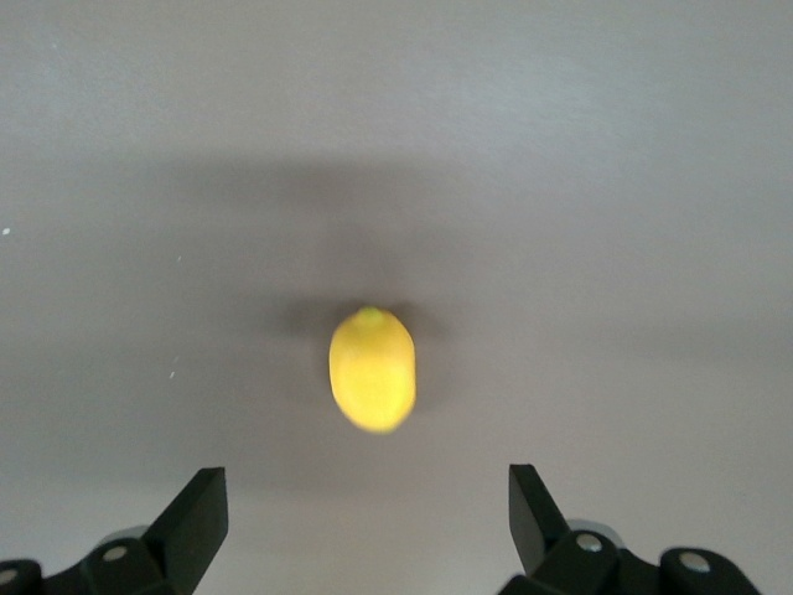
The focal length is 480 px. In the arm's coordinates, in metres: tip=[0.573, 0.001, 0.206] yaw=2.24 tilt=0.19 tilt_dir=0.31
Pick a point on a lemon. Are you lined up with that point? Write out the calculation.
Lemon: pixel (373, 352)
Where the gripper would land: (400, 299)
Error right in the picture ≈ -0.015 m
Error up in the picture ≈ -0.022 m
Picture right, in the arm's axes = (cos(yaw), sin(yaw)) = (cos(2.24), sin(2.24)) = (-0.620, 0.784)
Picture up, in the arm's axes = (-sin(yaw), cos(yaw)) = (-0.784, -0.620)
Move = error right · picture right + error up · picture up = -0.015 · (-0.620, 0.784) + (-0.022) · (-0.784, -0.620) = (0.027, 0.002) m
New position = tip + move = (0.573, 0.001) + (0.027, 0.002) = (0.600, 0.003) m
Distance to move = √(0.027² + 0.002²) = 0.027 m
Lined up (within 0.02 m)? 0.027 ≥ 0.02, so no
